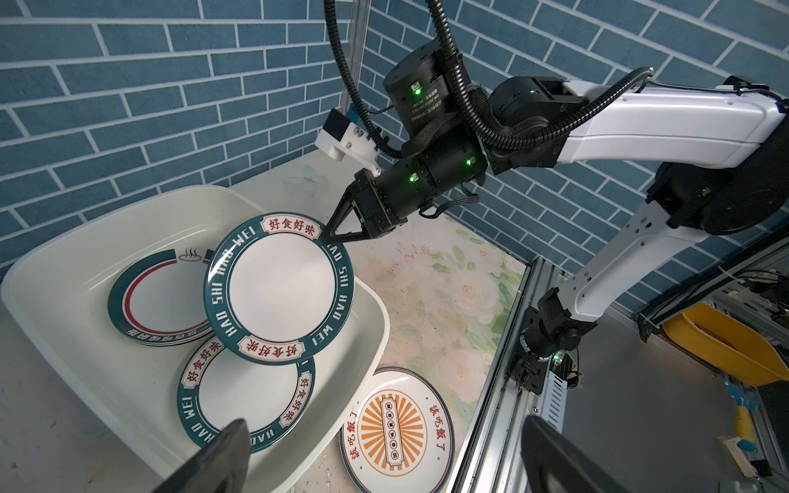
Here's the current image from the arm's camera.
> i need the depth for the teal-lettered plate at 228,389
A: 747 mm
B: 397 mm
B
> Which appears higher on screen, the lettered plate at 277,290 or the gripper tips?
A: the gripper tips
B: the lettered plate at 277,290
B
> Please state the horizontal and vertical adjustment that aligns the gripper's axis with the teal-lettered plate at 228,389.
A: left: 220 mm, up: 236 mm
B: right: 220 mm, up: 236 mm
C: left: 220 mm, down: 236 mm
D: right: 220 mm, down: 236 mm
C
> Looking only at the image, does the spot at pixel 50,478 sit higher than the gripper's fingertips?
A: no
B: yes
A
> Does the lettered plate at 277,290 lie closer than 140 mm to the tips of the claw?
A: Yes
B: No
B
